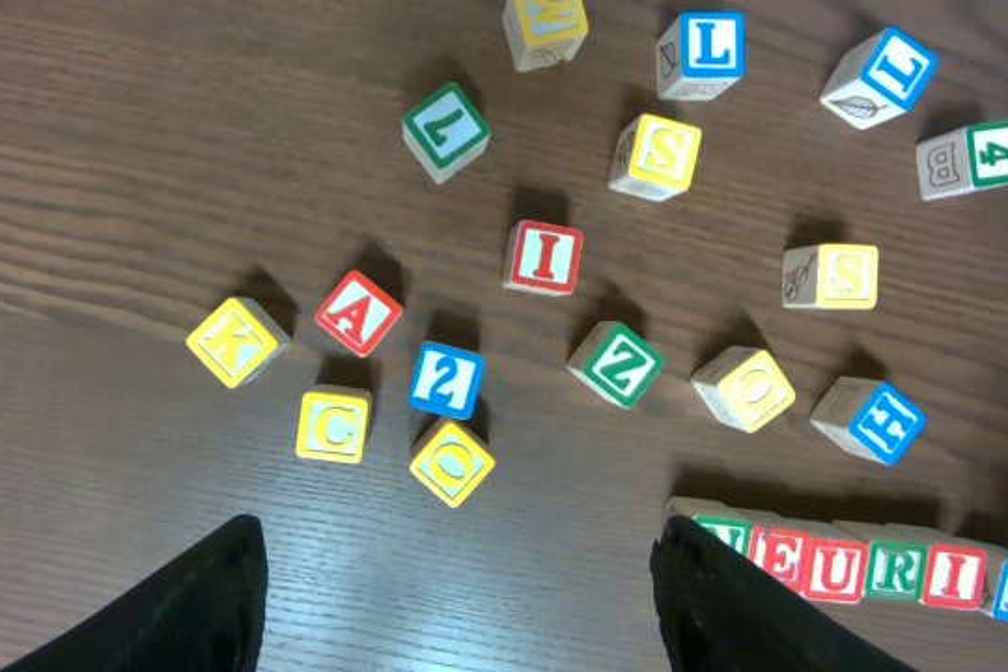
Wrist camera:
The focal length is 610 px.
I'm curious how wide the yellow block at (454,463) is. In centimeters, please. Don't use digits.
Three centimetres
